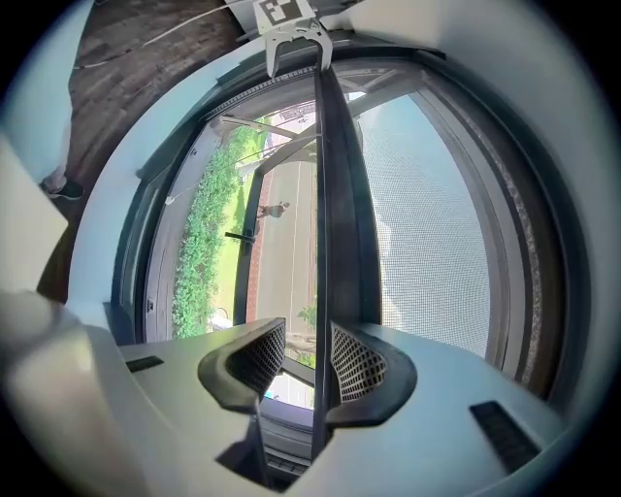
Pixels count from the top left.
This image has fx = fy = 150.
<question>Compute the depth of pixel (245, 270) in camera coordinates. Tell me briefly.</question>
<answer>22.3 inches from the camera.</answer>
<question>Let me check the distance from pixel (175, 231) to pixel (245, 270). Tell me briefly.</question>
<answer>They're about 11.7 inches apart.</answer>
<question>closer to camera: pixel (177, 241) or pixel (290, 111)? Tell me briefly.</question>
<answer>Pixel (177, 241), it seems.</answer>
<question>Using depth, how far is pixel (271, 120) from pixel (177, 241)? Tell me briefly.</question>
<answer>20.8 inches or so.</answer>
<question>how far between pixel (266, 121) and pixel (268, 113)
Tell me briefly.</question>
<answer>Around 1.5 inches, point to point.</answer>
<question>In terms of distance from the camera, does pixel (175, 231) exceed pixel (266, 121)? True or false?</question>
<answer>false</answer>
<question>Quick one: depth of pixel (271, 120)? Tell me briefly.</question>
<answer>Its depth is about 17.6 inches.</answer>
<question>How far away from the viewer does pixel (268, 113) sit? Tell me briefly.</question>
<answer>Its depth is about 16.4 inches.</answer>
